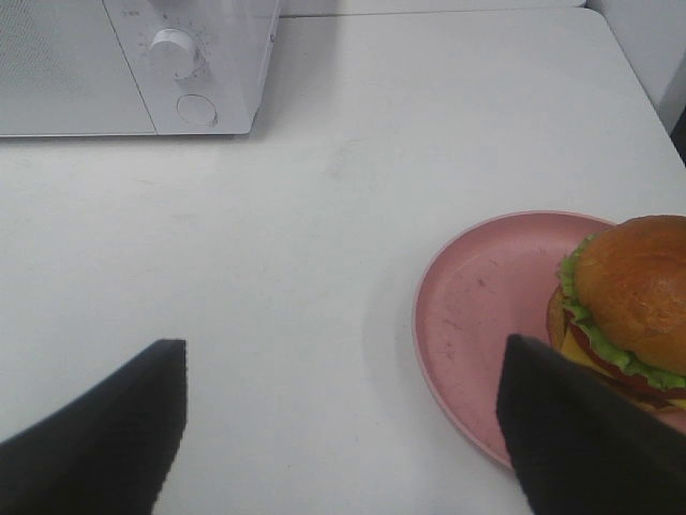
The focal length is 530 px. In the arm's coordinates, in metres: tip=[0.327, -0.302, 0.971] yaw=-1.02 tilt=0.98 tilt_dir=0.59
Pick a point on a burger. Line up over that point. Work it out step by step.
Burger: at (631, 291)
Where the gripper would land: below the picture
Gap right in the picture ≈ 0.140 m
Gap up in the picture ≈ 0.087 m
Picture right, in the arm's axes = (cos(yaw), sin(yaw)) = (cos(-1.02), sin(-1.02)) = (0.523, -0.852)
Picture up, in the arm's axes = (-sin(yaw), cos(yaw)) = (0.852, 0.523)
Move = gap right × picture right + gap up × picture up = 0.140 × (0.523, -0.852) + 0.087 × (0.852, 0.523) = (0.147, -0.074) m
Target = tip + move = (0.327, -0.302) + (0.147, -0.074) = (0.474, -0.376) m
Distance to move = √(0.147² + (-0.074)²) = 0.165 m
Already lined up (within 0.02 m)? 0.165 ≥ 0.02, so no
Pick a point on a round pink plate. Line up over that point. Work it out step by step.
Round pink plate: at (471, 311)
Where the gripper would land: below the picture
Gap right in the picture ≈ 0.087 m
Gap up in the picture ≈ 0.133 m
Picture right, in the arm's axes = (cos(yaw), sin(yaw)) = (cos(-1.02), sin(-1.02)) = (0.523, -0.852)
Picture up, in the arm's axes = (-sin(yaw), cos(yaw)) = (0.852, 0.523)
Move = gap right × picture right + gap up × picture up = 0.087 × (0.523, -0.852) + 0.133 × (0.852, 0.523) = (0.159, -0.005) m
Target = tip + move = (0.327, -0.302) + (0.159, -0.005) = (0.486, -0.307) m
Distance to move = √(0.159² + (-0.005)²) = 0.159 m
Already lined up (within 0.02 m)? 0.159 ≥ 0.02, so no
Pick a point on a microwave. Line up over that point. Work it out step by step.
Microwave: at (129, 65)
Where the gripper would land: below the picture
Gap right in the picture ≈ -0.188 m
Gap up in the picture ≈ 0.350 m
Picture right, in the arm's axes = (cos(yaw), sin(yaw)) = (cos(-1.02), sin(-1.02)) = (0.523, -0.852)
Picture up, in the arm's axes = (-sin(yaw), cos(yaw)) = (0.852, 0.523)
Move = gap right × picture right + gap up × picture up = -0.188 × (0.523, -0.852) + 0.350 × (0.852, 0.523) = (0.200, 0.343) m
Target = tip + move = (0.327, -0.302) + (0.200, 0.343) = (0.527, 0.041) m
Distance to move = √(0.200² + 0.343²) = 0.397 m
Already lined up (within 0.02 m)? 0.397 ≥ 0.02, so no
